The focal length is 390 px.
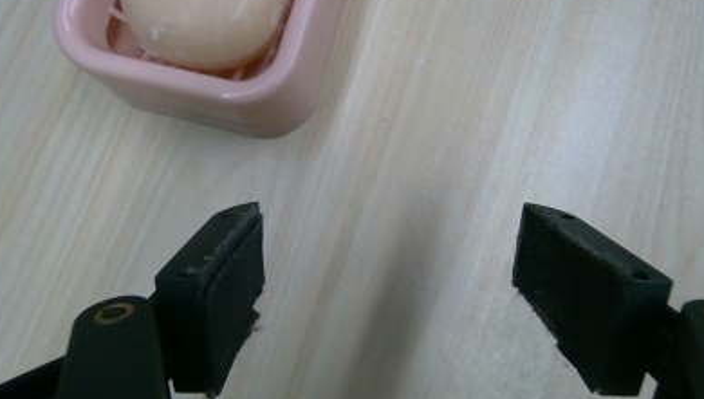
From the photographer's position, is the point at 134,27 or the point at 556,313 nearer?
the point at 556,313

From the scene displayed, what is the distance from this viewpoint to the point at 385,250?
147 millimetres

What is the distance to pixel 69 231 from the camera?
15.3 cm

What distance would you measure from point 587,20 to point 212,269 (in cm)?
16.9

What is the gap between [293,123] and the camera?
14.9 cm

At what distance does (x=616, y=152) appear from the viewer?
0.485 ft

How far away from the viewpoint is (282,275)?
0.147 meters

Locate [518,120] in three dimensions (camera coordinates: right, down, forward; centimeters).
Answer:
(6.5, -3.1, 15.1)

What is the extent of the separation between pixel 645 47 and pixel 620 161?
4.8 centimetres

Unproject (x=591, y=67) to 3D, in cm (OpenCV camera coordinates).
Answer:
(9.4, -5.2, 15.3)

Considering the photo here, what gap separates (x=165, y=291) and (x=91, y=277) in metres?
0.109

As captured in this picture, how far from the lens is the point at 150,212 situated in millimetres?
152

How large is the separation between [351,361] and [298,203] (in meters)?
0.062

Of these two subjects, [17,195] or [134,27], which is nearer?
[134,27]

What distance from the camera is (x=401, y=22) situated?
0.159 metres

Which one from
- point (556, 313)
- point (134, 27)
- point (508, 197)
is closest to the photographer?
point (556, 313)

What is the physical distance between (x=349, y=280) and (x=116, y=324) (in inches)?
3.59

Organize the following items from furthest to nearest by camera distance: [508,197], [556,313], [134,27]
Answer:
[508,197] > [134,27] > [556,313]

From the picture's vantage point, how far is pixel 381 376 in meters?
0.141

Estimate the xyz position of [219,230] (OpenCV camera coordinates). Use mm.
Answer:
(-28, 6, 83)

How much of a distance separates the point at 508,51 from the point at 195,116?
0.124m

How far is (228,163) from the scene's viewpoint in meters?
0.154
